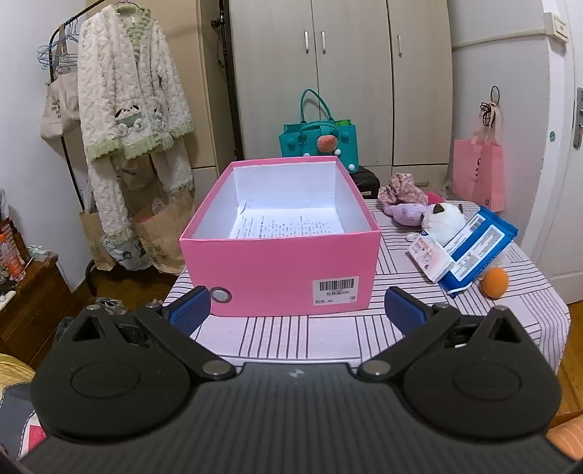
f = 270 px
Of pixel x=243, y=256 and pixel x=145, y=194, the lower depth value goes to pixel x=243, y=256.
Checking pixel x=287, y=86 against pixel x=407, y=175, the one with less depth is pixel x=407, y=175.
In the depth comparison of pixel x=256, y=73 and pixel x=470, y=225, the closer one is pixel x=470, y=225.
Relative to the camera, pixel x=106, y=275 sits at a depth of 1.367 meters.
Pixel x=407, y=175 and pixel x=106, y=275 are 1.683 meters apart.
Going straight from pixel x=145, y=194 to pixel x=287, y=86 covers 0.896 meters.
